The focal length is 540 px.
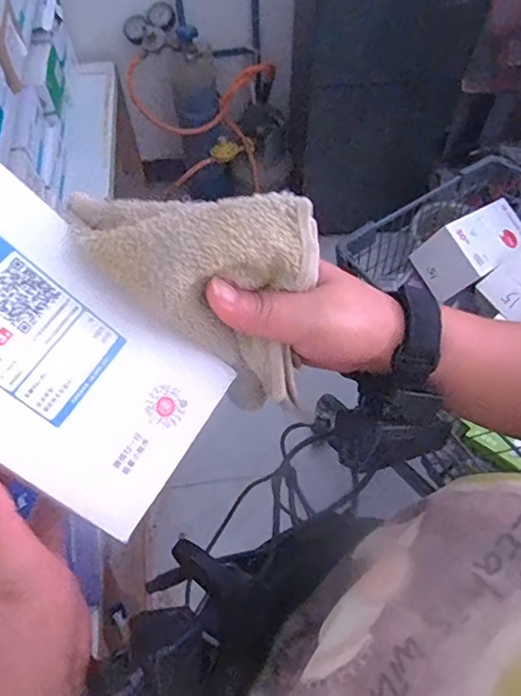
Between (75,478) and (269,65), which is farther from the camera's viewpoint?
(269,65)

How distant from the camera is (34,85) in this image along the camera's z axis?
3.978 ft

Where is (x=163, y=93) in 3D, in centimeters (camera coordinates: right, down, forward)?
(-28.5, -74.8, 158.5)

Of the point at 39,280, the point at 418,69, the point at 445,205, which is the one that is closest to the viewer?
the point at 39,280

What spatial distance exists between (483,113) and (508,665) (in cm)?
179.7

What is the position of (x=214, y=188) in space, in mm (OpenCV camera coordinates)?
(-148, -516, 1748)

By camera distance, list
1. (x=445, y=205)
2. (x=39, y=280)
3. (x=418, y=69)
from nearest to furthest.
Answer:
(x=39, y=280)
(x=445, y=205)
(x=418, y=69)

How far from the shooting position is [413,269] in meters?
1.009

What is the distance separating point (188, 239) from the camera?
0.732 feet

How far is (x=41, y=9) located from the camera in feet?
4.233

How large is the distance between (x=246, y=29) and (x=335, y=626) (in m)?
1.668

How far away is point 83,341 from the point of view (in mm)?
243

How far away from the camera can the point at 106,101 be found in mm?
1486

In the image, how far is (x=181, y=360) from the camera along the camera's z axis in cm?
26.8

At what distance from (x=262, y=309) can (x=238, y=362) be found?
44 mm

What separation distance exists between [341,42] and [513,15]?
447mm

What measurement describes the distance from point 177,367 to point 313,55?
1572 millimetres

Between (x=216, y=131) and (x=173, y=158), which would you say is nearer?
(x=216, y=131)

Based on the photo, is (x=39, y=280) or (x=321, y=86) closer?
(x=39, y=280)

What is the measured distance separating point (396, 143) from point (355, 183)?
0.185m

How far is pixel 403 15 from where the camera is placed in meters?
1.412

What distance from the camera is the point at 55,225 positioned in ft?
0.792

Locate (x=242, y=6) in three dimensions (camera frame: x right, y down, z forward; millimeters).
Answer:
(-50, -961, 1517)
